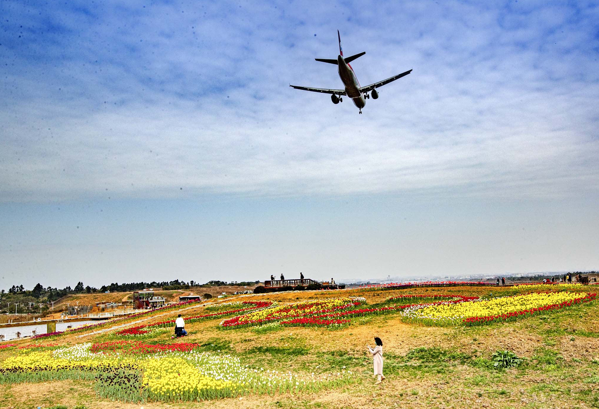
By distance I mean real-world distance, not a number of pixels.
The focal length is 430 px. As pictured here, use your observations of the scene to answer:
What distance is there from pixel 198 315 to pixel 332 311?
11.5 meters

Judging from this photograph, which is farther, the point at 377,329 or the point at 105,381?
the point at 377,329

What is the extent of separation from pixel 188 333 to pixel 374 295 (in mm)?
15366

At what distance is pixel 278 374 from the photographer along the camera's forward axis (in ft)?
49.0

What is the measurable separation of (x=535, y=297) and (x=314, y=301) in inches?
573

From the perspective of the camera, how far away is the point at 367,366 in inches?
603

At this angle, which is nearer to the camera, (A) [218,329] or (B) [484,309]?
(B) [484,309]

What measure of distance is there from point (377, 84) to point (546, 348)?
2426cm

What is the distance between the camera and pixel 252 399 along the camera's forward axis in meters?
12.7

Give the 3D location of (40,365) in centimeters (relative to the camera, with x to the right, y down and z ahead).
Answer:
(-1103, 687, 1821)

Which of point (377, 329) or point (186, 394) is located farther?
point (377, 329)

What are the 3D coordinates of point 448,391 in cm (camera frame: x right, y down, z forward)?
(414, 519, 1182)

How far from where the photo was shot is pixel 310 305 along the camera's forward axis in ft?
98.3

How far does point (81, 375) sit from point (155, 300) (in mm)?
43757

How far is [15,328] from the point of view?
4752 centimetres

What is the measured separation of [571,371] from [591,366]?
0.79 m

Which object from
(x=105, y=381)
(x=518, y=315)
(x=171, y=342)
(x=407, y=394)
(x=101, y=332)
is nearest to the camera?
(x=407, y=394)

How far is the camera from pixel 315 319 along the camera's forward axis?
23892 millimetres

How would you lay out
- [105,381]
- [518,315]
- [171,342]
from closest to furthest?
[105,381] → [518,315] → [171,342]

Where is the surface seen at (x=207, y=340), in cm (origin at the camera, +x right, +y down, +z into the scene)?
(-486, 721, 2255)

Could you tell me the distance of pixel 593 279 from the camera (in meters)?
47.4

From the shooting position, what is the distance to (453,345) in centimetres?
1602

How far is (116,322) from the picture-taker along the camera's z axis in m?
36.6
